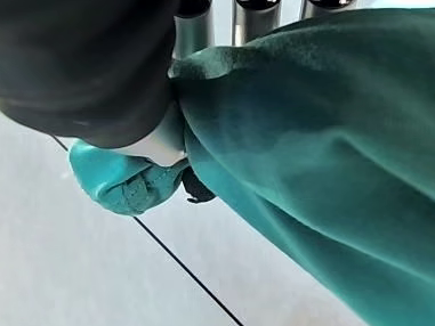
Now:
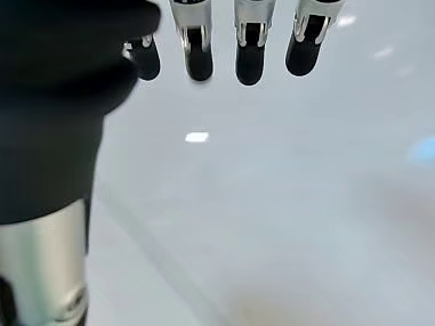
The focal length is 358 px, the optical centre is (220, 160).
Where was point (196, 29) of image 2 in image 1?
on the gripper
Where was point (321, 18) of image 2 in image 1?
on the gripper
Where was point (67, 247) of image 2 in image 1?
on the gripper
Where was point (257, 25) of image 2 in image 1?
on the gripper
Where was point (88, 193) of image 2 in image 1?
on the gripper
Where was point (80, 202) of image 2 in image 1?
on the gripper
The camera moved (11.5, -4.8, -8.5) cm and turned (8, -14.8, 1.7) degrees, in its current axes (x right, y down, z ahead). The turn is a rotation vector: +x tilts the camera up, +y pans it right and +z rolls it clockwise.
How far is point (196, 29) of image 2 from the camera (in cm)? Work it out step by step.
Match in image 1: it moves with the camera, so can't triangulate
Depth by eye ≈ 15.5 cm
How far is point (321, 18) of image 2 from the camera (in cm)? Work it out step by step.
Match in image 1: it moves with the camera, so can't triangulate
Depth by eye ≈ 15.0 cm
